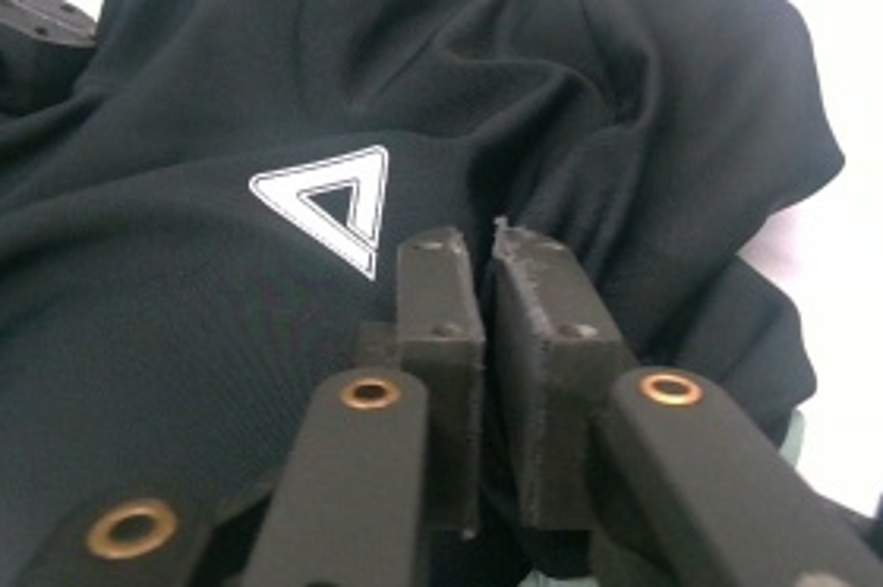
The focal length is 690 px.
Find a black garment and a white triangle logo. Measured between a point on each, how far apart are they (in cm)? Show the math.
Black garment: at (58, 326), depth: about 13.5 cm
White triangle logo: at (351, 171), depth: about 13.9 cm
Difference across the image: about 6.6 cm
Depth difference = 13.9 - 13.5 = 0.4 cm
Distance = sqrt(difference across the image^2 + depth difference^2) = sqrt(6.6^2 + 0.4^2) = 6.6 cm
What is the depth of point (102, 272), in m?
0.137
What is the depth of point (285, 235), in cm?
13.5
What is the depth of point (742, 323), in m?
0.113
